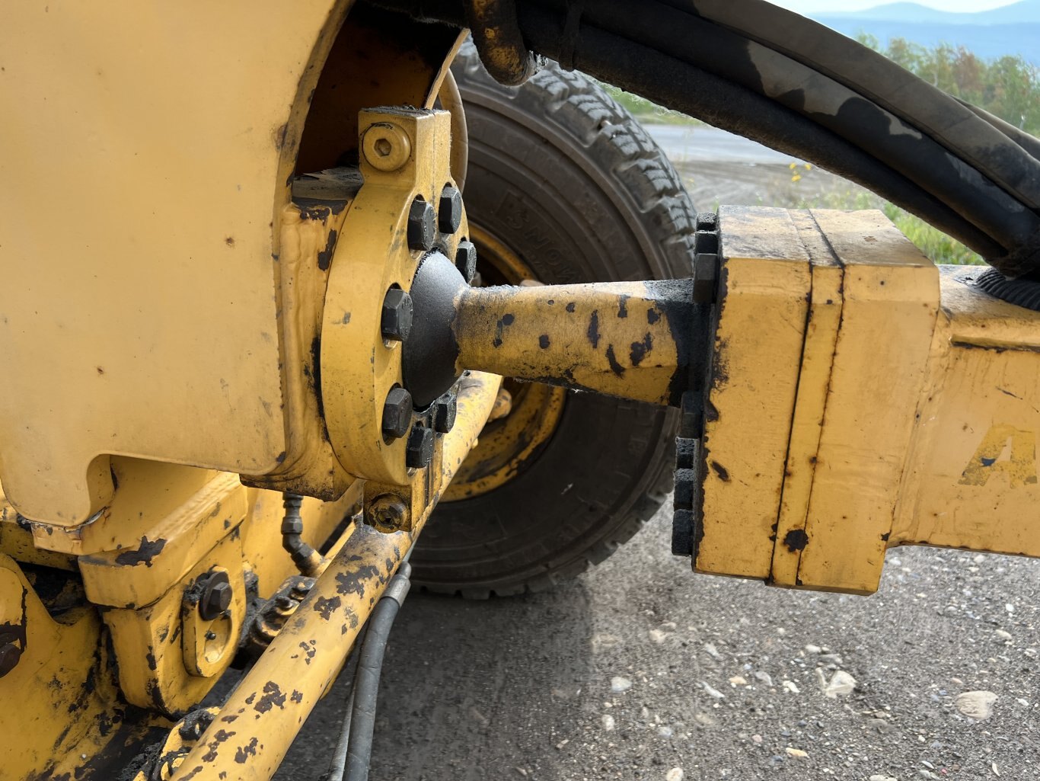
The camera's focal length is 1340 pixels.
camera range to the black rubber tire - 325 cm
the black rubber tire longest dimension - 125 cm
